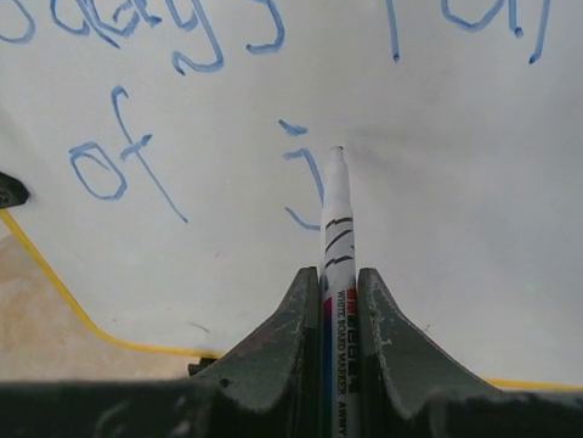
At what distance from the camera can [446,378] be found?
72 millimetres

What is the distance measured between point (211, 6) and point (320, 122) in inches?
2.06

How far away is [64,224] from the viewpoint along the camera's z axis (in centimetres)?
27.7

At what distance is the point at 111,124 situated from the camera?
21.9 centimetres

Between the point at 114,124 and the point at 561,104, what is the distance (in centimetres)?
16.8

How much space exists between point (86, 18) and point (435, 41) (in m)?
0.118

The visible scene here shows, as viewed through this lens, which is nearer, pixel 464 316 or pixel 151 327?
pixel 464 316

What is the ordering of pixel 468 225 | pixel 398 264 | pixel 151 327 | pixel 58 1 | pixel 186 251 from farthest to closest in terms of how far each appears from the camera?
pixel 151 327 → pixel 186 251 → pixel 398 264 → pixel 468 225 → pixel 58 1

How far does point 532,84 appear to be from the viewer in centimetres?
15.5

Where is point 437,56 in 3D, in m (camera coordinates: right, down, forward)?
(0.046, -0.051, 0.158)

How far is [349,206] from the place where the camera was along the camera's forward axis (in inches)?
6.43

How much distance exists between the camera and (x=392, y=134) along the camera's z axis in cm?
18.4

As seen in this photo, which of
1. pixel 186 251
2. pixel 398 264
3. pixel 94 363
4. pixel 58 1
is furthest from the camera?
pixel 94 363

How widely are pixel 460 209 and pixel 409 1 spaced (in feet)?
0.279

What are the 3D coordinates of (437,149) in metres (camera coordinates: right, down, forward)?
(0.053, -0.025, 0.183)

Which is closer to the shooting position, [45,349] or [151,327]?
[151,327]

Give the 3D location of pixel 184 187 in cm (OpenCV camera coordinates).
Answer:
(-4.6, -1.4, 23.5)

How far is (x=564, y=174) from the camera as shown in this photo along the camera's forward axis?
0.575 ft

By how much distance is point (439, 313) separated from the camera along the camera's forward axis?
25.0cm

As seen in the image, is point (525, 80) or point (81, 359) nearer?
point (525, 80)

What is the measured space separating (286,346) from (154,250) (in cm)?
19.7

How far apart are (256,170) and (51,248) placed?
0.466 feet

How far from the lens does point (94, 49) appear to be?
19.4 centimetres
